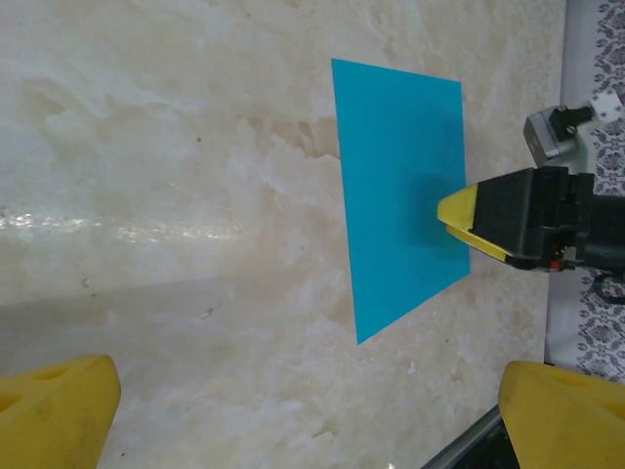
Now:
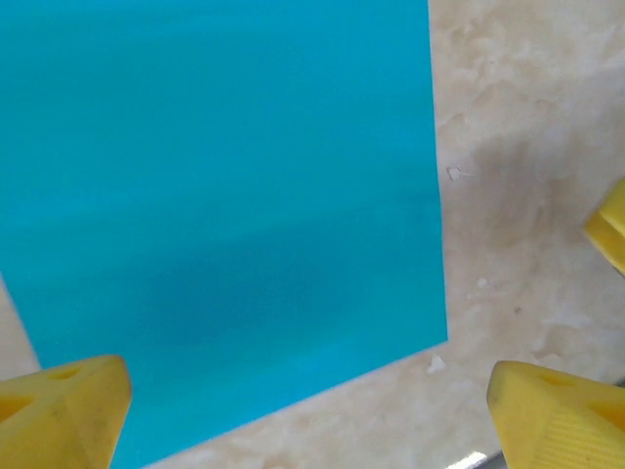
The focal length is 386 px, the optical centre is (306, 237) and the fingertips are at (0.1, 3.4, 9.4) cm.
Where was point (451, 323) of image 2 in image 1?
[420, 338]
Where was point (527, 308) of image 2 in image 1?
[451, 340]
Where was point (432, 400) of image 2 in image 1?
[406, 397]
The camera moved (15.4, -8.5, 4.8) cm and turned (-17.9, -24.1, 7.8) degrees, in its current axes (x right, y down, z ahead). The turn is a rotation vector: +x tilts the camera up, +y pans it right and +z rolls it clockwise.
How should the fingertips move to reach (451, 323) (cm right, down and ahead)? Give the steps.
In image 1: (420, 338)
Lens distortion: small
Corrected for the turn = (420, 338) rotated by (17.9, 24.1, -7.8) degrees = (637, 191)
Shift in x = 637 - 451 = 186 px
Pixels from centre = 637 - 306 = 331 px
Depth = (focal length × move right - pixels from centre × move ahead) / shift = (386 × 15.4 - 331 × 4.8) / 186 = (5944.4 - 1588.8) / 186 = 4355.6 / 186 = 23.4 cm
Right of the camera = (x - centre x) × depth / focal length = (451 - 306) × 23.4 / 386 = 8.8 cm
Down from the camera = (y - centre y) × depth / focal length = (323 - 237) × 23.4 / 386 = 5.2 cm
Offset = (right, down, depth) - fingertips = (8.8, 5.2, 23.4) - (0.1, 3.4, 9.4) = (8.7, 1.8, 14.0) cm
If I closed now, would that point be between the fingertips? no
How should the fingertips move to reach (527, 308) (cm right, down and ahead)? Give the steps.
In image 1: (451, 340)
Lens distortion: small
Corrected for the turn = (451, 340) rotated by (17.9, 24.1, -7.8) degrees = (688, 188)
Shift in x = 688 - 527 = 161 px
Pixels from centre = 688 - 306 = 382 px
Depth = (focal length × move right - pixels from centre × move ahead) / shift = (386 × 15.4 - 382 × 4.8) / 161 = (5944.4 - 1833.6) / 161 = 4110.8 / 161 = 25.5 cm
Right of the camera ≈ 14.8 cm
Down from the camera ≈ 4.7 cm
Offset = (right, down, depth) - fingertips = (14.8, 4.7, 25.5) - (0.1, 3.4, 9.4) = (14.7, 1.3, 16.1) cm
If I closed now, would that point be between the fingertips? no
